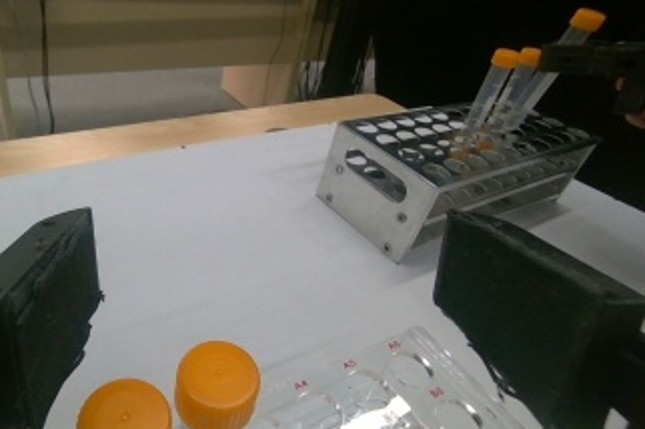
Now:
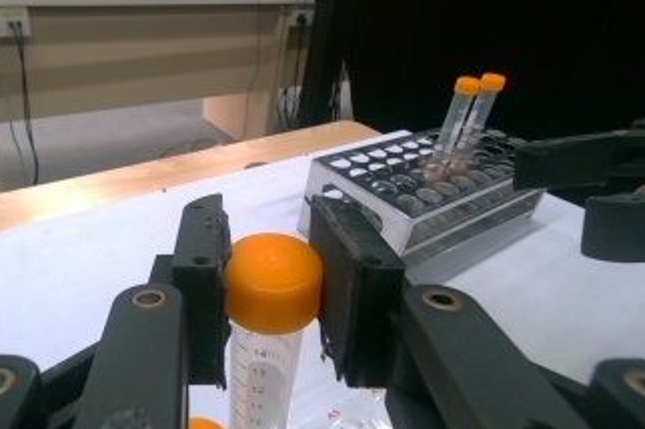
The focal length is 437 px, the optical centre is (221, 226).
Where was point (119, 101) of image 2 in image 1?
[138, 63]
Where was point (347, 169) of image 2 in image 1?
[374, 134]
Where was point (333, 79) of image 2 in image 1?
[359, 54]
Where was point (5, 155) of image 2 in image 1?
[21, 111]
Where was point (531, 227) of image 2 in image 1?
[556, 211]
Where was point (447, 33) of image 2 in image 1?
[483, 12]
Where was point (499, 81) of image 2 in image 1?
[537, 56]
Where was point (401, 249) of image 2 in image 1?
[423, 218]
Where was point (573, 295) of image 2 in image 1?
hidden
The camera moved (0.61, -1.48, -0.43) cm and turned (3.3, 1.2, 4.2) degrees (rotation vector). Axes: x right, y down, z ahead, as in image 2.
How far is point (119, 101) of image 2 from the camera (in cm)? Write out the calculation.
Match in image 1: (138, 63)
Lens distortion: small
Without the rotation = (138, 63) rotated by (-3.3, -1.2, -4.2) degrees = (120, 97)
Disparity in y = 97 − 101 = -4 px, too small to triangulate
Estimated depth ≈ 158.3 cm
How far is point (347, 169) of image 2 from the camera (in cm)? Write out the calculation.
Match in image 1: (374, 134)
Lens distortion: small
Without the rotation = (374, 134) rotated by (-3.3, -1.2, -4.2) degrees = (356, 150)
Disparity in y = 150 − 169 = -19 px
Pixels from centre = 150 − 226 = -76 px
Depth = (focal length × move down − pixels from centre × move ahead) / disparity = (437 × (-1.48) − (-76) × (-0.43)) / (-19) = (-646.76 − 32.68) / (-19) = -679.44 / (-19) = 35.8 cm
